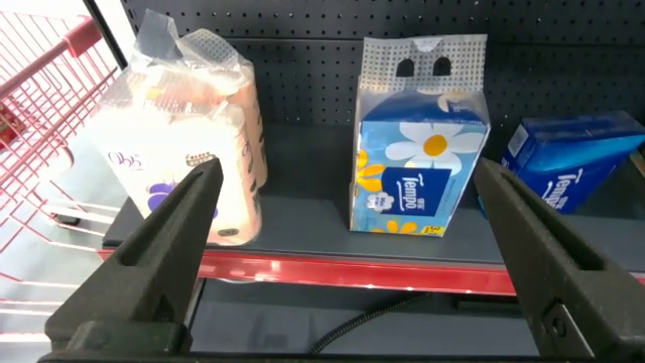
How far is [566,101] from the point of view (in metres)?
0.58

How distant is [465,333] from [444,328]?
4.4cm

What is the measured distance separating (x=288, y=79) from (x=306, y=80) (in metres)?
0.03

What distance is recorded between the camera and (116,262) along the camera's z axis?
0.08 metres

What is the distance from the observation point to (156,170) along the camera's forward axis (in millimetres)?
368

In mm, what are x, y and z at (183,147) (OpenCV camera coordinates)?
(-147, -36, 351)

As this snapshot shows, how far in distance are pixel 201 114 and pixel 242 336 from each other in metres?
0.58

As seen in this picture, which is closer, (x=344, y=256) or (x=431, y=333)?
(x=344, y=256)

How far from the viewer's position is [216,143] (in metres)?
0.35

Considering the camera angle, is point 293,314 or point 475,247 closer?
point 475,247

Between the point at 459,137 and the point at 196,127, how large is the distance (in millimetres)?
273

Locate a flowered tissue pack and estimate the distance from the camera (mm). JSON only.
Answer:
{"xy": [423, 141], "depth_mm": 350}

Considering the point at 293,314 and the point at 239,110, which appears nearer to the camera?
the point at 239,110

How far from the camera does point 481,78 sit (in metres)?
0.35

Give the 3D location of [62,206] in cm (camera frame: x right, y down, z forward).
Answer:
(-75.3, 7.1, 95.9)

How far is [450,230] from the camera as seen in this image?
0.48 m

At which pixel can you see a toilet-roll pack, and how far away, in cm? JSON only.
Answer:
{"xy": [191, 141], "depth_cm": 34.8}

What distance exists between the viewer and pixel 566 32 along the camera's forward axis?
49.8 cm

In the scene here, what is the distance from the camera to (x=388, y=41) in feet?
1.07
